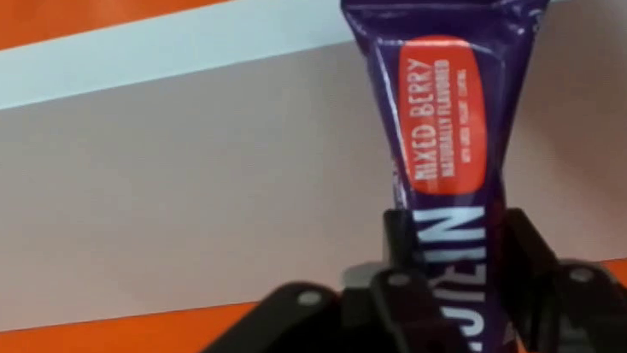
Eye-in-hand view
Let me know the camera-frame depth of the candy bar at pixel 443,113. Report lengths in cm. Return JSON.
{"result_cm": 14.5}
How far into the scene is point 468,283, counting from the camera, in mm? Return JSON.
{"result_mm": 157}
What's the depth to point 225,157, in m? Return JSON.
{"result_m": 0.221}
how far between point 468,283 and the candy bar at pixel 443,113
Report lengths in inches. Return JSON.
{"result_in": 1.7}
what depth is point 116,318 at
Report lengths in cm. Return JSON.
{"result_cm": 37.2}
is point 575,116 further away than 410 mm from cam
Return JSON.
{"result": false}
